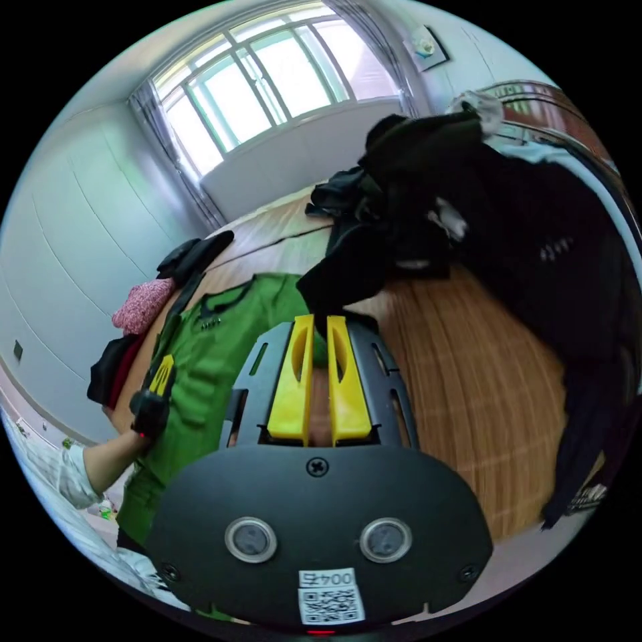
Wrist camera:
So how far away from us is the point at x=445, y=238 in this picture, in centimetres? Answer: 33.1 cm
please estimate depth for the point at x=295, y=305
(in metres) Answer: 0.390 m
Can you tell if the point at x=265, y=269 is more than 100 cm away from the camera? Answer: no
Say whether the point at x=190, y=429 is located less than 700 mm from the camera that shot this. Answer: yes
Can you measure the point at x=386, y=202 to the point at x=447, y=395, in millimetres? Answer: 396 mm
